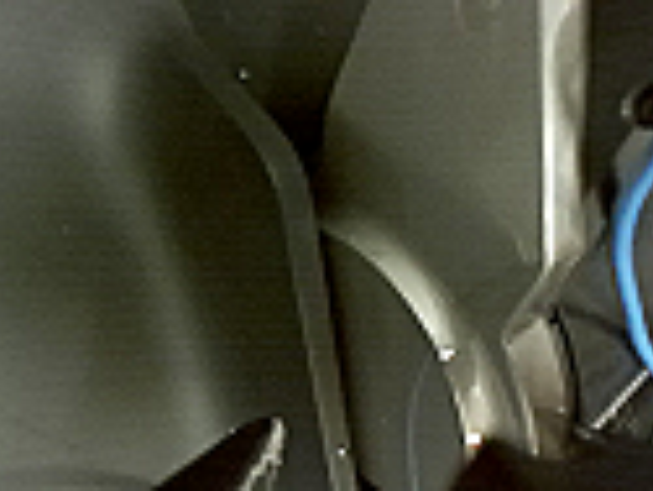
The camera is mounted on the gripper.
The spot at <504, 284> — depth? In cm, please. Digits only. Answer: 10.6
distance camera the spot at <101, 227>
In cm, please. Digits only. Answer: 14.1
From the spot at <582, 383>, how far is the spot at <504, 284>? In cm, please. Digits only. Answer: 4.9
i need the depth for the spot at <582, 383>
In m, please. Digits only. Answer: 0.129
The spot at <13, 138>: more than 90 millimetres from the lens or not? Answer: yes
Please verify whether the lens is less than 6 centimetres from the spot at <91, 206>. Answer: no
